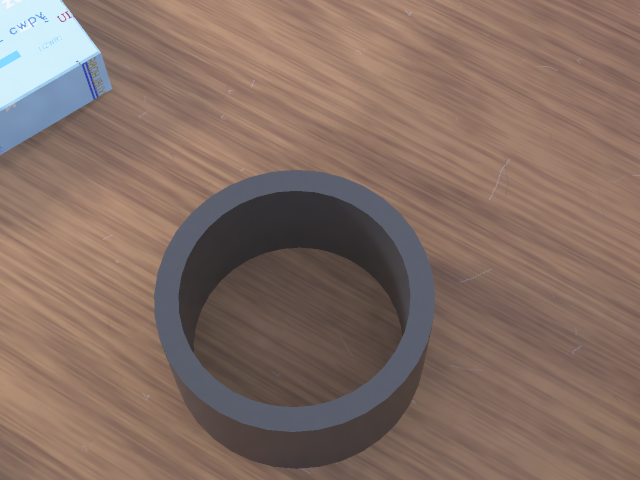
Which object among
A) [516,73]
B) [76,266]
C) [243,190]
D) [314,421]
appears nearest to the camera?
[314,421]

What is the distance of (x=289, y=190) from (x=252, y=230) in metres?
0.028

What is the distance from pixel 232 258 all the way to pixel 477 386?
0.100 meters

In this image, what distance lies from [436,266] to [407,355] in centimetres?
7.2

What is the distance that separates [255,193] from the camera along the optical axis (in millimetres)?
419

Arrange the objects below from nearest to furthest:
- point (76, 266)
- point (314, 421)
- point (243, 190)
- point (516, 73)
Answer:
1. point (314, 421)
2. point (243, 190)
3. point (76, 266)
4. point (516, 73)

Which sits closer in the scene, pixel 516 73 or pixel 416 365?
pixel 416 365

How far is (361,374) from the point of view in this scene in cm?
44.2

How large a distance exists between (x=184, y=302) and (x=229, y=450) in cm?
5.6

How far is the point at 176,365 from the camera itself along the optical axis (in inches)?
15.52

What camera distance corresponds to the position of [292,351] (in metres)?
0.446

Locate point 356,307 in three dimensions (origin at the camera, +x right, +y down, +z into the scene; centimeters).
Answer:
(1.3, 2.5, 45.3)

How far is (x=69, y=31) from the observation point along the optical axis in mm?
470

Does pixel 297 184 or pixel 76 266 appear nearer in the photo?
pixel 297 184

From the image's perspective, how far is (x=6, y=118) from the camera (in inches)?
18.23

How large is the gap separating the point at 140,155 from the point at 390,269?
0.374 feet

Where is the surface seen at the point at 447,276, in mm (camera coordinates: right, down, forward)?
(47, 14, 458)

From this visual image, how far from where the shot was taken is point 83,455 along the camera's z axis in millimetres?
431

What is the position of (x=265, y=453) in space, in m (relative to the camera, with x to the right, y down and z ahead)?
(-0.018, 0.072, 0.414)

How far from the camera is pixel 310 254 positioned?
18.18 inches

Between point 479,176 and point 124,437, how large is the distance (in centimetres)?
16.6

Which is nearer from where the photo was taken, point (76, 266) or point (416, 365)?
point (416, 365)

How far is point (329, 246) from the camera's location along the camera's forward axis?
1.500ft
